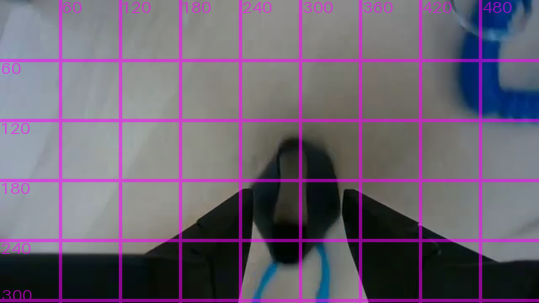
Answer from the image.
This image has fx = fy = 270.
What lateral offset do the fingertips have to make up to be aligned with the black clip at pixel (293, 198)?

It's 0.2 cm to the left.

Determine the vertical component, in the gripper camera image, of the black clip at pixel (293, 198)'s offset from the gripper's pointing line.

Offset is 0.5 cm up.

